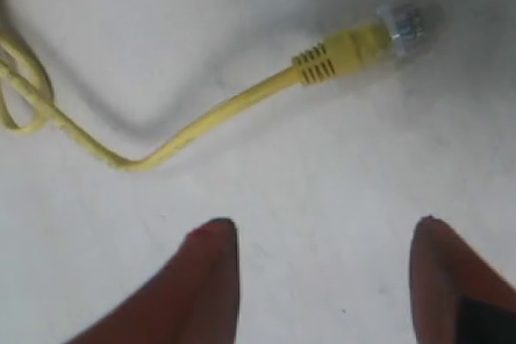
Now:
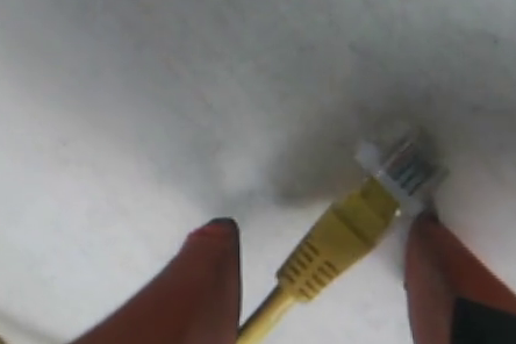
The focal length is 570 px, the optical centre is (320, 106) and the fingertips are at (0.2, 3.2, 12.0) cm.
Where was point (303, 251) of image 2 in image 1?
[316, 48]
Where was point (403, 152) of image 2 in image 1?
[407, 14]
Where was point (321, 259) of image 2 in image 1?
[325, 57]
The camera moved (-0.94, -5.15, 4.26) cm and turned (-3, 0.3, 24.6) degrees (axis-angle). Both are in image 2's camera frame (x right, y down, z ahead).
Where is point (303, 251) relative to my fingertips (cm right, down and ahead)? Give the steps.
In image 1: (316, 48)
Lens distortion: small
With the camera's turn undone = (316, 48) rotated by (3, -0.3, -24.6) degrees = (283, 26)
Shift in y = 26 − 251 = -225 px
Pixels from centre = 26 − 106 = -80 px
Depth = (focal length × move down − pixels from centre × move ahead) / shift = (570 × (-5.15) − (-80) × 4.26) / (-225) = (-2935.5 − (-340.8)) / (-225) = -2594.7 / (-225) = 11.5 cm
Right of the camera = (x − centre x) × depth / focal length = (303 − 320) × 11.5 / 570 = -0.3 cm
Down from the camera = (y − centre y) × depth / focal length = (251 − 106) × 11.5 / 570 = 2.9 cm
From the fingertips = (right, down, depth) − fingertips = (-0.3, 2.9, 11.5) − (0.2, 3.2, 12.0) = (-0.5, -0.3, -0.5) cm
Between the fingers? yes
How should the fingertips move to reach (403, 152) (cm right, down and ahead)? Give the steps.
In image 1: (407, 14)
Lens distortion: small
With the camera's turn undone = (407, 14) rotated by (3, -0.3, -24.6) degrees = (352, -44)
Shift in y = -44 − 152 = -196 px
Pixels from centre = -44 − 106 = -150 px
Depth = (focal length × move down − pixels from centre × move ahead) / shift = (570 × (-5.15) − (-150) × 4.26) / (-196) = (-2935.5 − (-639)) / (-196) = -2296.5 / (-196) = 11.7 cm
Right of the camera = (x − centre x) × depth / focal length = (403 − 320) × 11.7 / 570 = 1.7 cm
Down from the camera = (y − centre y) × depth / focal length = (152 − 106) × 11.7 / 570 = 0.9 cm
From the fingertips = (right, down, depth) − fingertips = (1.7, 0.9, 11.7) − (0.2, 3.2, 12.0) = (1.5, -2.3, -0.3) cm
Between the fingers? no
